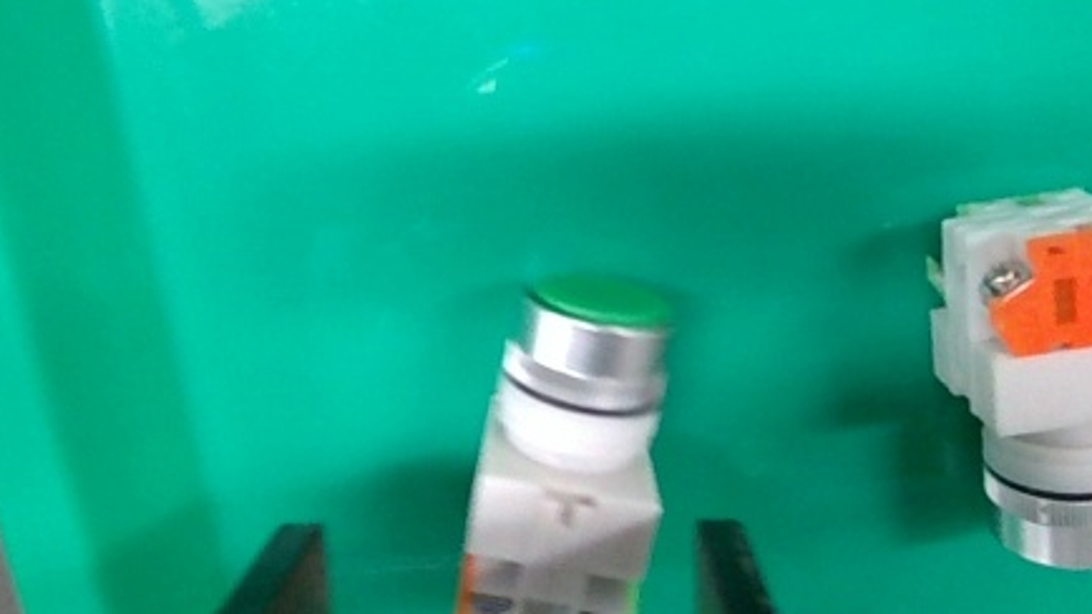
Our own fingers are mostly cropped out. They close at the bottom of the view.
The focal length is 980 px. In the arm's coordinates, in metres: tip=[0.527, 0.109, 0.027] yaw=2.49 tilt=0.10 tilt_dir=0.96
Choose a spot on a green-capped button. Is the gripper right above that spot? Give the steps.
Green-capped button: pixel (567, 471)
Going straight down, the gripper lands at: (512, 610)
Offset right in the image ≈ 0.010 m
Offset up in the image ≈ 0.025 m
Image right, in the arm's axes = (cos(yaw), sin(yaw)) = (cos(2.49), sin(2.49)) = (-0.795, 0.606)
Image up, in the arm's axes = (-sin(yaw), cos(yaw)) = (-0.606, -0.795)
Move = offset right · image right + offset up · image up = 0.010 · (-0.795, 0.606) + 0.025 · (-0.606, -0.795) = (-0.023, -0.014) m
New position = tip + move = (0.527, 0.109) + (-0.023, -0.014) = (0.504, 0.095) m
Distance to move = √((-0.023)² + (-0.014)²) = 0.027 m
Lined up (within 0.02 m)? 0.027 ≥ 0.02, so no
